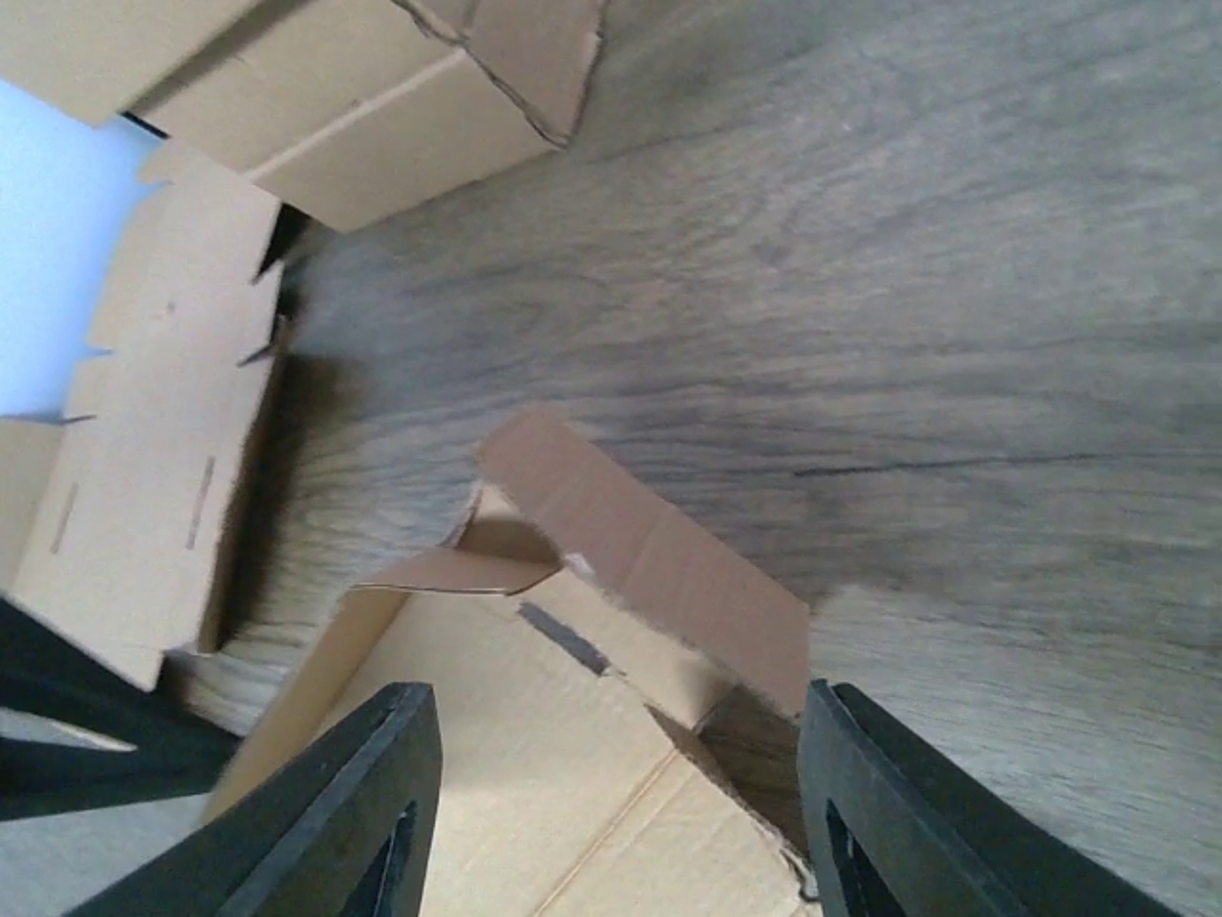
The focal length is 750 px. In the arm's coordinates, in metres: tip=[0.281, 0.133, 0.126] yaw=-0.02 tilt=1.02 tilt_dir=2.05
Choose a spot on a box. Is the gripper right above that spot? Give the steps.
Box: at (587, 803)
Spot straight below the gripper: (909, 752)
Error right in the picture ≈ -0.089 m
Error up in the picture ≈ -0.013 m
Picture right, in the arm's axes = (cos(yaw), sin(yaw)) = (cos(-0.02), sin(-0.02)) = (1.000, -0.020)
Picture up, in the arm's axes = (-sin(yaw), cos(yaw)) = (0.020, 1.000)
Move = error right × picture right + error up × picture up = -0.089 × (1.000, -0.020) + (-0.013) × (0.020, 1.000) = (-0.089, -0.011) m
New position = tip + move = (0.281, 0.133) + (-0.089, -0.011) = (0.192, 0.122) m
Distance to move = √((-0.089)² + (-0.011)²) = 0.090 m
Lined up (within 0.02 m)? 0.090 ≥ 0.02, so no
